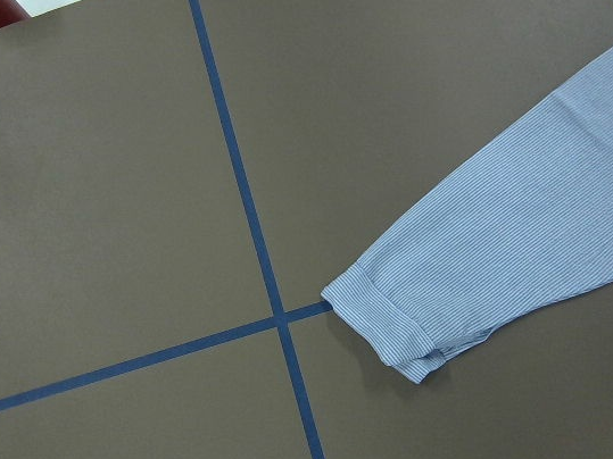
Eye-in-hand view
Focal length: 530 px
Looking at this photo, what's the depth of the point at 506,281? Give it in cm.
Roughly 45.1 centimetres.
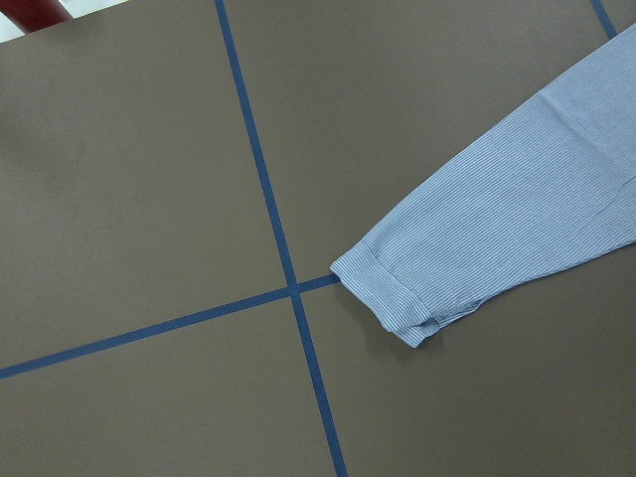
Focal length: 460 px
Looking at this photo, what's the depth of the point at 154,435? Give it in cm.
Roughly 44.5 centimetres.
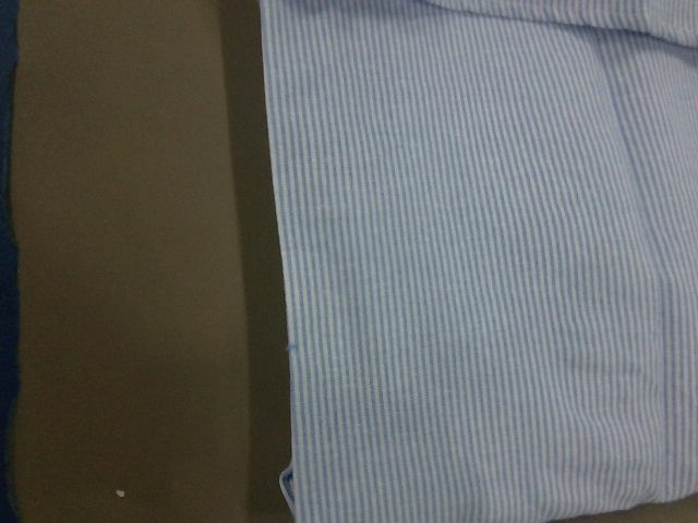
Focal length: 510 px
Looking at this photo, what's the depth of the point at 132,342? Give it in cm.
Roughly 17.4 centimetres.
